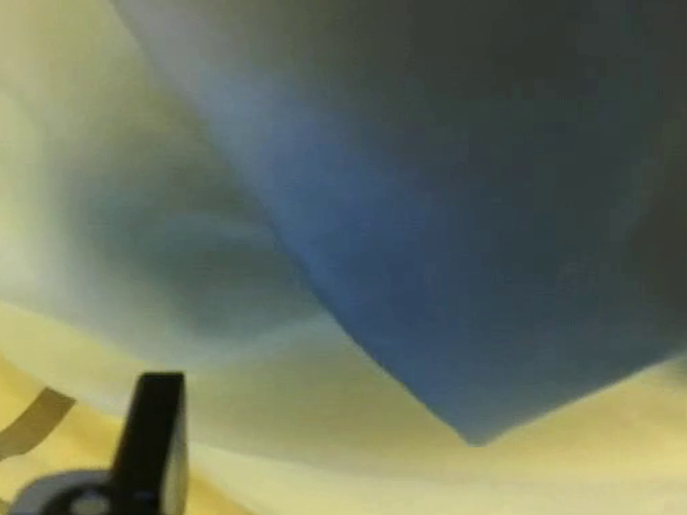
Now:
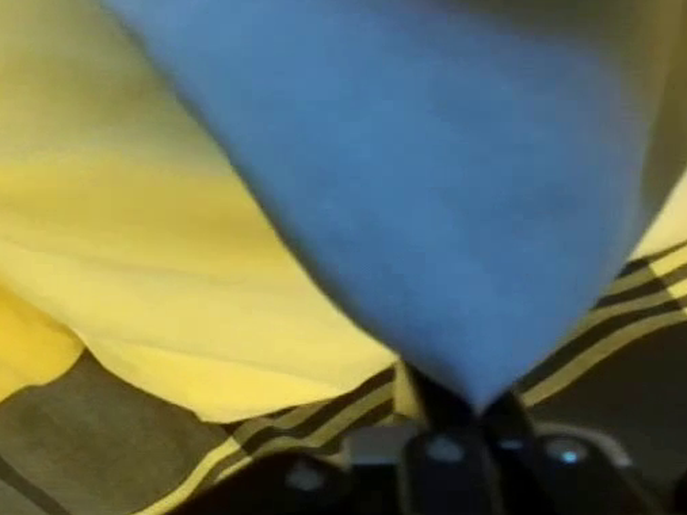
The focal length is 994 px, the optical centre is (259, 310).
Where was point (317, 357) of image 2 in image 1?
out of view
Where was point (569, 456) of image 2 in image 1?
on the gripper
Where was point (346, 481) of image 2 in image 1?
on the gripper
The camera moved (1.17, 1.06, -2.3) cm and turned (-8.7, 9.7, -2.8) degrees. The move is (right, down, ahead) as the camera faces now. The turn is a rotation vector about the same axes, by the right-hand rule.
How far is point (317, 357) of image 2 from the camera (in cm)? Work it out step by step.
In image 1: out of view, so can't triangulate
Estimated depth ~ 25.9 cm
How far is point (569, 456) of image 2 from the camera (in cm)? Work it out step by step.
In image 1: it moves with the camera, so can't triangulate
Estimated depth ~ 12.6 cm
